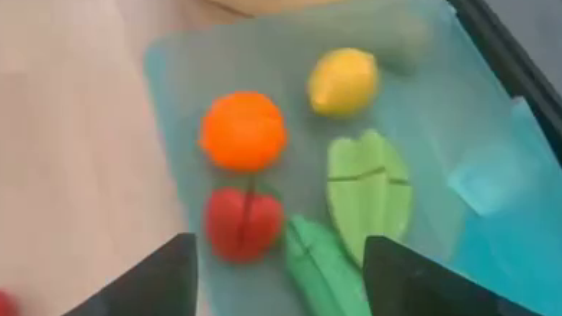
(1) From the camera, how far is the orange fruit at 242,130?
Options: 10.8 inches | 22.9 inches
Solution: 10.8 inches
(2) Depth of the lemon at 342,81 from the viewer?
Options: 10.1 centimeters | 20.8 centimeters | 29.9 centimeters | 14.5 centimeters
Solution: 29.9 centimeters
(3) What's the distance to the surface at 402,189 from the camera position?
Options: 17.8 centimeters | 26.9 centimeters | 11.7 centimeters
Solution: 26.9 centimeters
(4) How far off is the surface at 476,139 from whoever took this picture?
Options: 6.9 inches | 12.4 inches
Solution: 12.4 inches
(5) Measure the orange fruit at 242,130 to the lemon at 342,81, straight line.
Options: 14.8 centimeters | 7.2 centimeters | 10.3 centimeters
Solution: 7.2 centimeters
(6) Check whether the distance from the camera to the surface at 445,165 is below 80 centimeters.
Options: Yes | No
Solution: Yes
